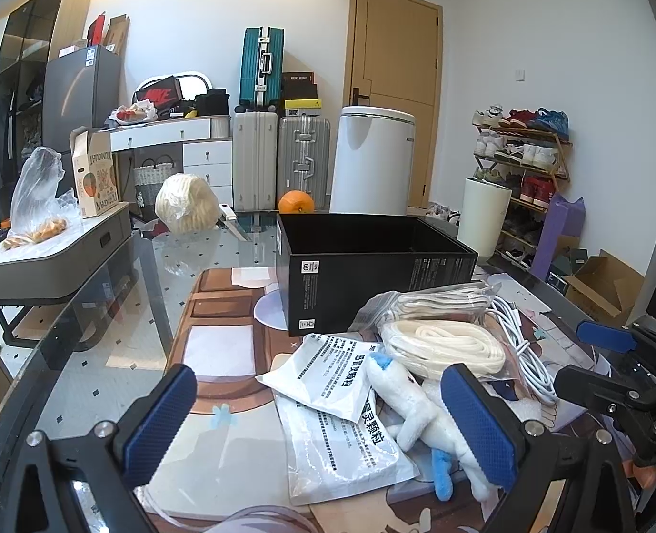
Of the point at (462, 310) and the point at (349, 235), which one is farther from the camera?
The point at (349, 235)
Of the point at (377, 92) and the point at (462, 327), which one is farther from the camera?
The point at (377, 92)
Of the point at (394, 171) and the point at (417, 60), which one is farther from the camera?
The point at (417, 60)
i need the depth for the point at (473, 199)
Give it in mm.
417mm
